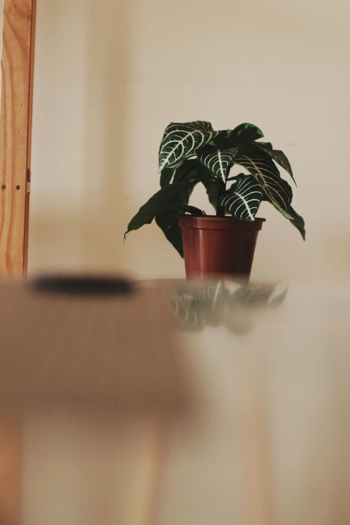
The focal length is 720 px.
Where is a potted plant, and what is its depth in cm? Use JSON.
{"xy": [223, 194], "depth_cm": 103.1}
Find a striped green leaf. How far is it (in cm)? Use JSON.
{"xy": [161, 203], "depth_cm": 107.3}
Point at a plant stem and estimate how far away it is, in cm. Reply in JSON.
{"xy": [219, 196], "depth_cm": 106.4}
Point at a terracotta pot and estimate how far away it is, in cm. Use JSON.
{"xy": [218, 246], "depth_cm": 99.9}
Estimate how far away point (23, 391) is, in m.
0.390
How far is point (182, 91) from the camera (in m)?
1.411
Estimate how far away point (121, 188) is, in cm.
139.7
